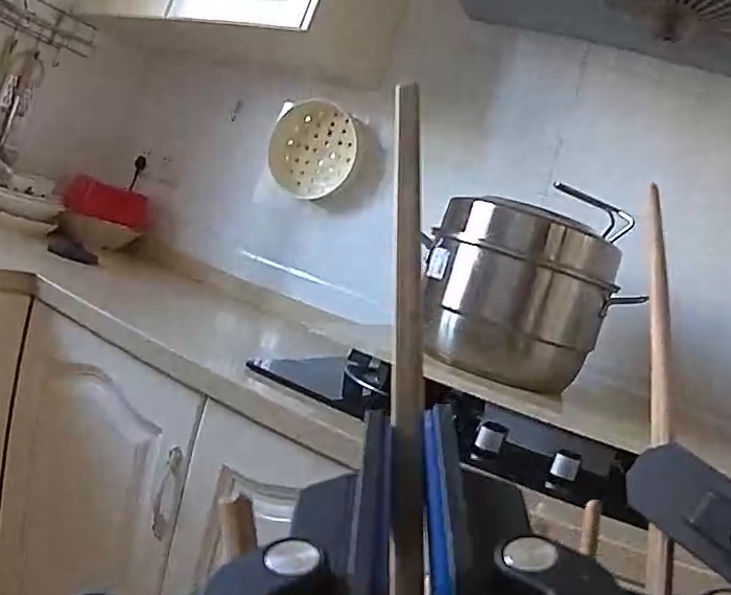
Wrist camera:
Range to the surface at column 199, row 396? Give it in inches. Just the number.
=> 32.2
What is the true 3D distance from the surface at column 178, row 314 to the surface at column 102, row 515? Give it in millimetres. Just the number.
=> 364
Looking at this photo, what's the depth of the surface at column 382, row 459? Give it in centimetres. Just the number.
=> 10.8
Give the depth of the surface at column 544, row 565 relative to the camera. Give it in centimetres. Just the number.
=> 7.7
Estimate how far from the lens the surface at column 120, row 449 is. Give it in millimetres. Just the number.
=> 878
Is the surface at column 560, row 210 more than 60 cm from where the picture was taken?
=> yes
